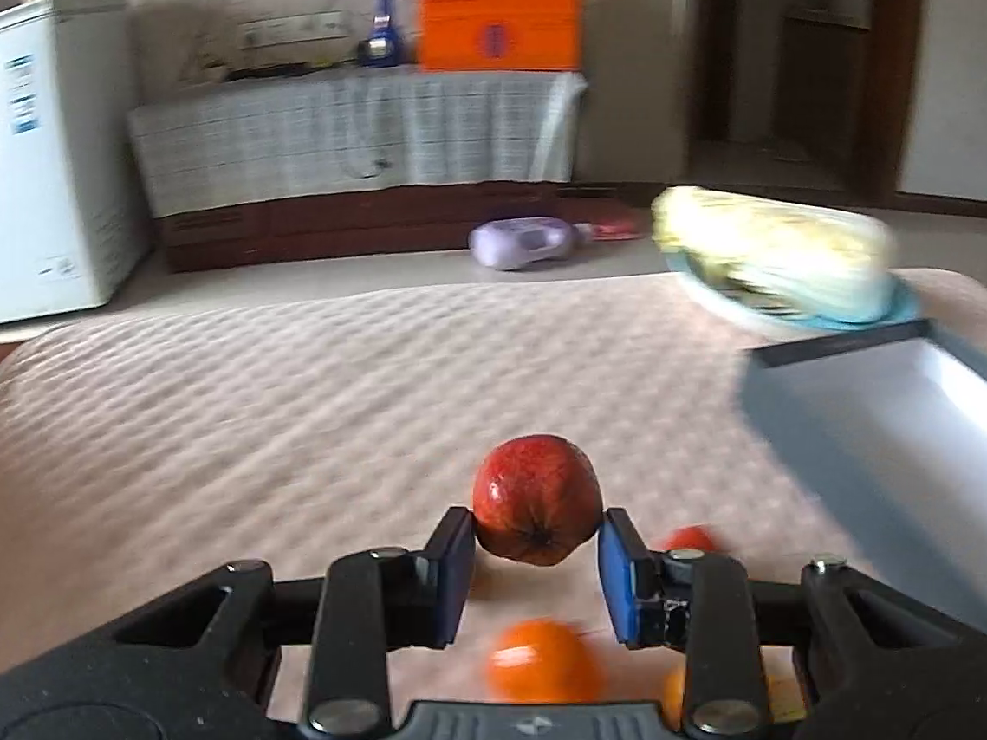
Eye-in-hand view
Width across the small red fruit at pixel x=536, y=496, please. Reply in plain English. The small red fruit at pixel x=536, y=496: about 3.1 cm.
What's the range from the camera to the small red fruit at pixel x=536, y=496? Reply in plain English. I'd estimate 14.8 cm.
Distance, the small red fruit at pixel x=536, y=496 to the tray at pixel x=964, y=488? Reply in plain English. I get 31.2 cm.
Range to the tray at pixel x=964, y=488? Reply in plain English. I'd estimate 32.1 cm.
